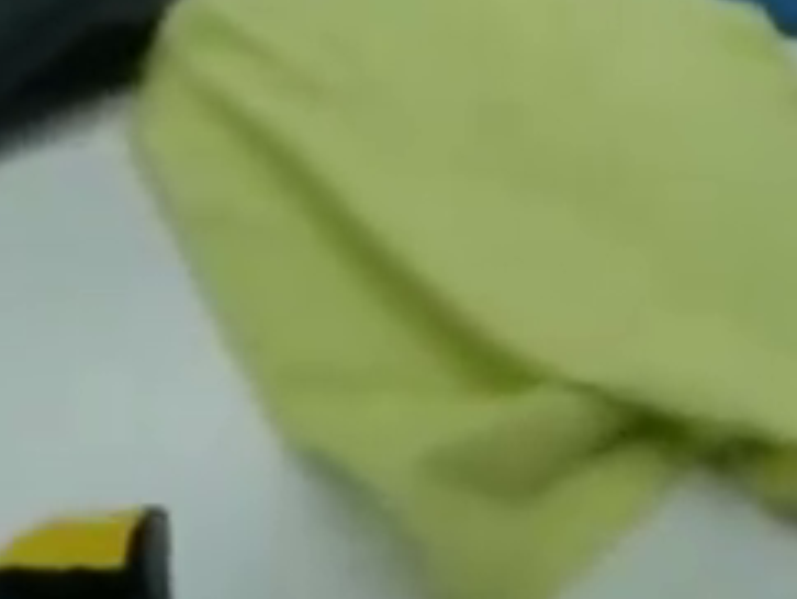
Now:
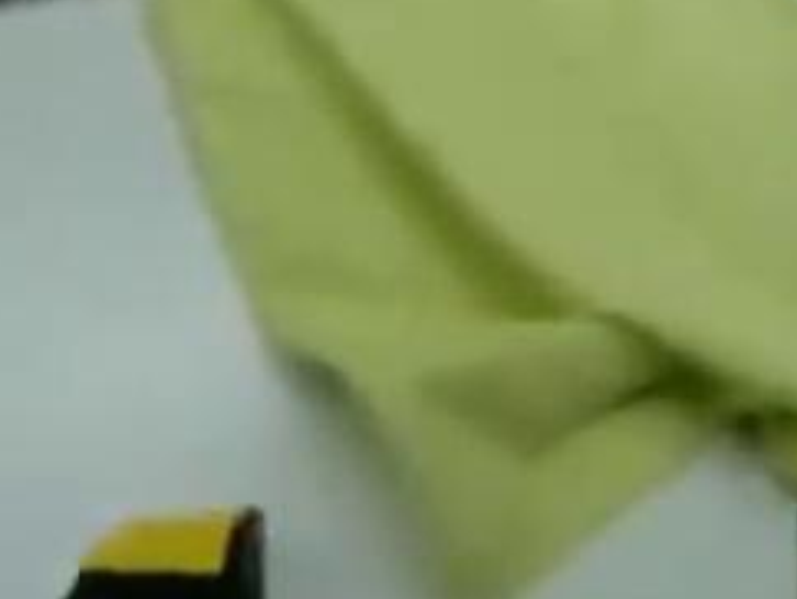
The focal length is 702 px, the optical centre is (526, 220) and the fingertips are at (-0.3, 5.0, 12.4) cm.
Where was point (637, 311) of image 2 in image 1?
[600, 375]
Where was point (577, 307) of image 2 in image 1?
[549, 378]
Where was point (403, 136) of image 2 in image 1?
[376, 237]
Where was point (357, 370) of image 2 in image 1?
[357, 455]
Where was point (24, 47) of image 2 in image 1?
[27, 198]
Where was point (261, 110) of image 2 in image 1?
[248, 229]
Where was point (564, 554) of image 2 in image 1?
[556, 590]
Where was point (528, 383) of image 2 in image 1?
[509, 446]
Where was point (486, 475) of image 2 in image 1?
[482, 529]
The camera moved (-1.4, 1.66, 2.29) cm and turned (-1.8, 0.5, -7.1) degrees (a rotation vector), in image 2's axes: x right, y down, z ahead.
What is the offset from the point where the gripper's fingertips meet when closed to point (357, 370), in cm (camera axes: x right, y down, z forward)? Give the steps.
In image 1: (357, 455)
Lens distortion: too large to triangulate
Depth ≈ 14.4 cm
Right of the camera ≈ -3.6 cm
Down from the camera ≈ 3.2 cm
Offset = (right, down, depth) - fingertips = (-3.6, 3.2, 14.4) - (-0.3, 5.0, 12.4) = (-3.3, -1.8, 2.0) cm
Between the fingers? no
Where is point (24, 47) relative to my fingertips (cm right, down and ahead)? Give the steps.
In image 1: (27, 198)
Lens distortion: too large to triangulate
Depth ≈ 16.0 cm
Right of the camera ≈ -14.5 cm
Down from the camera ≈ -5.0 cm
Offset = (right, down, depth) - fingertips = (-14.5, -5.0, 16.0) - (-0.3, 5.0, 12.4) = (-14.2, -10.0, 3.6) cm
Between the fingers? no
